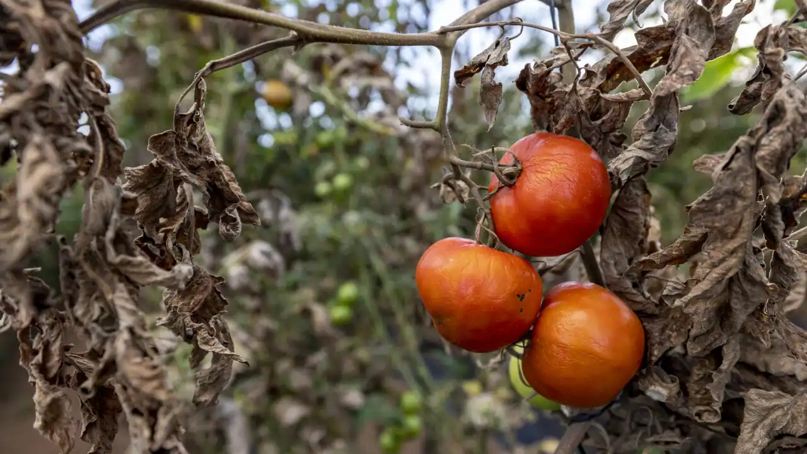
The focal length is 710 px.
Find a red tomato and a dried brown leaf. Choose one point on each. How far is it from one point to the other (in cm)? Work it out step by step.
Red tomato: at (582, 347), depth: about 37.9 cm
Dried brown leaf: at (193, 171), depth: about 39.0 cm
Offset in the image plane: about 23.0 cm
Depth offset = 39.0 - 37.9 = 1.1 cm
Total distance = sqrt(offset in the image plane^2 + depth offset^2) = sqrt(23.0^2 + 1.1^2) = 23.0 cm
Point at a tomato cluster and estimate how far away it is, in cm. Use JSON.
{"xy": [514, 289], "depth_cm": 37.6}
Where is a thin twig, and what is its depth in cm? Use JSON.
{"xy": [563, 37], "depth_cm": 36.8}
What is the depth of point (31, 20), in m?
0.282
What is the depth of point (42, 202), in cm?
27.6
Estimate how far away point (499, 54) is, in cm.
38.0
